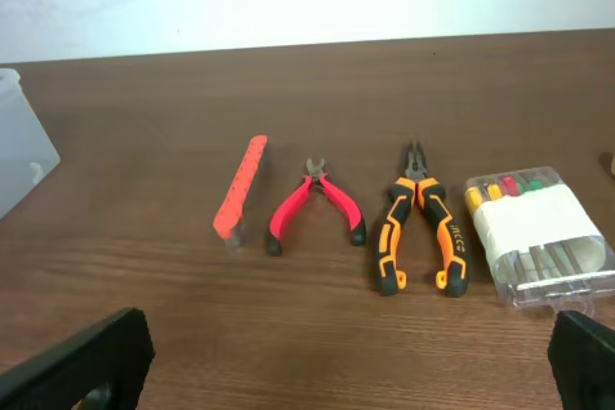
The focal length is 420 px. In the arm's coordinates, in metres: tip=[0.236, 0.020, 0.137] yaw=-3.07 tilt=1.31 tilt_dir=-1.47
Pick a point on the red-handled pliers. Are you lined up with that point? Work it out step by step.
Red-handled pliers: pixel (316, 178)
Spot straight below the gripper: below the picture
Offset right in the picture ≈ -0.041 m
Offset up in the picture ≈ 0.227 m
Picture right, in the arm's axes = (cos(yaw), sin(yaw)) = (cos(-3.07), sin(-3.07)) = (-0.997, -0.072)
Picture up, in the arm's axes = (-sin(yaw), cos(yaw)) = (0.072, -0.997)
Move = offset right * picture right + offset up * picture up = -0.041 * (-0.997, -0.072) + 0.227 * (0.072, -0.997) = (0.057, -0.223) m
New position = tip + move = (0.236, 0.020) + (0.057, -0.223) = (0.293, -0.203) m
Length of the move = sqrt(0.057^2 + (-0.223)^2) = 0.230 m
Lined up (within 0.02 m)? 0.230 >= 0.02, so no
